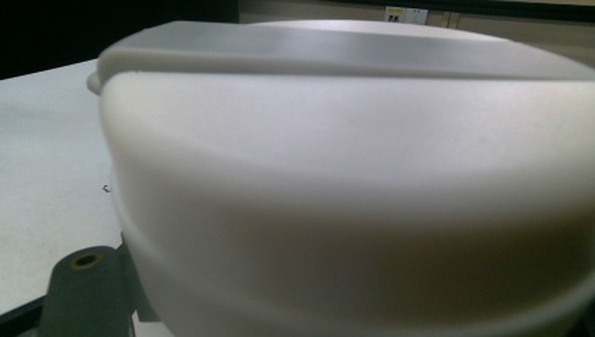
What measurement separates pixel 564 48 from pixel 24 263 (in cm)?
156.2

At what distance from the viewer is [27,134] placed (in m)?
0.306

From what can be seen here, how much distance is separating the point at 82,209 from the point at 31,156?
0.109m

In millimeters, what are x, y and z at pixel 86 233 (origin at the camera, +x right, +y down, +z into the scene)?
(-136, 42, 195)

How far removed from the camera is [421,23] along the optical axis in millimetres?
1272

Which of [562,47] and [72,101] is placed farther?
[562,47]

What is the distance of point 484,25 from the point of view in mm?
1195

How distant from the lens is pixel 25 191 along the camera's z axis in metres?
0.229

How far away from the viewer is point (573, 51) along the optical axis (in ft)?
3.635

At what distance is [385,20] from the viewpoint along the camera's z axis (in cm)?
132.4

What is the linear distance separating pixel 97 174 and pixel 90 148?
52mm

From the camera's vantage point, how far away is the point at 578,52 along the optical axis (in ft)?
3.621

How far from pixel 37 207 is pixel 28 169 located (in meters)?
0.061

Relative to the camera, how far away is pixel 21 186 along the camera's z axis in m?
0.236

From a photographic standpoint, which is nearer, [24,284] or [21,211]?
[24,284]

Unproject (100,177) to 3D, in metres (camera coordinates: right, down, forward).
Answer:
(-0.160, 0.008, 0.247)

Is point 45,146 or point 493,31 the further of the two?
point 493,31
